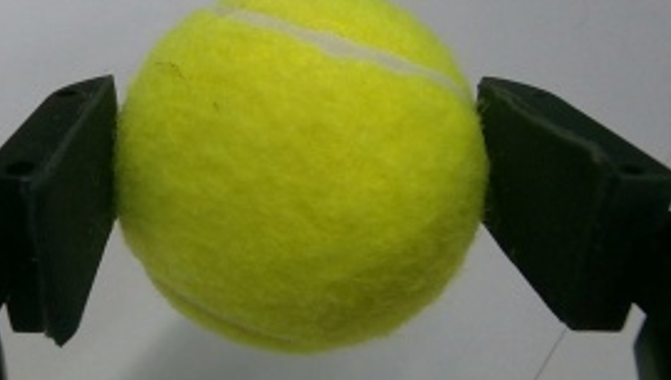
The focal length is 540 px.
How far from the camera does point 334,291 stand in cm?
7.2

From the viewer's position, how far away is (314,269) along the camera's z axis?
0.070m

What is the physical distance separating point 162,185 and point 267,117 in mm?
18

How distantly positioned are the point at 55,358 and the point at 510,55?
0.243 meters

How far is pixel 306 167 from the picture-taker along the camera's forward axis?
0.222ft

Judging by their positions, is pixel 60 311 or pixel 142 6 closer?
pixel 60 311

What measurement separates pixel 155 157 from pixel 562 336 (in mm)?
189

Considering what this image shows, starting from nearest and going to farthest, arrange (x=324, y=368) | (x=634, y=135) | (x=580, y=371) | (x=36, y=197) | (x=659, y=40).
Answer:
(x=36, y=197), (x=324, y=368), (x=580, y=371), (x=634, y=135), (x=659, y=40)

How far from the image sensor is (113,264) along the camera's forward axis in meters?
0.181

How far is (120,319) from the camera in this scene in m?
0.173

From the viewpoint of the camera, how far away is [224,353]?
7.00 inches

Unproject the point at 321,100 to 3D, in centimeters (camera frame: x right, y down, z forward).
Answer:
(-0.2, -1.1, 6.8)

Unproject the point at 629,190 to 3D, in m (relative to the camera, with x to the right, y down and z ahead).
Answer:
(0.037, 0.000, 0.074)

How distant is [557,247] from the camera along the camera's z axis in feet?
0.279

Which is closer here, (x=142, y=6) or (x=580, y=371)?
(x=580, y=371)

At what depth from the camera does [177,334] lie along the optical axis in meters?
0.176

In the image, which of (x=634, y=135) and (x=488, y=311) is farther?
(x=634, y=135)

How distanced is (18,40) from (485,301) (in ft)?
0.713

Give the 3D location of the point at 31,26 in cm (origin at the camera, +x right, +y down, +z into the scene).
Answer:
(-13.3, -7.2, 21.6)

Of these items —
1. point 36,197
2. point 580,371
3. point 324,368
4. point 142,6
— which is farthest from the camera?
point 142,6

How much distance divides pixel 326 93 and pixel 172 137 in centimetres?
2.1

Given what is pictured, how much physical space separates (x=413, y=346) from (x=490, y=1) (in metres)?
0.192

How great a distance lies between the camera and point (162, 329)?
176 millimetres
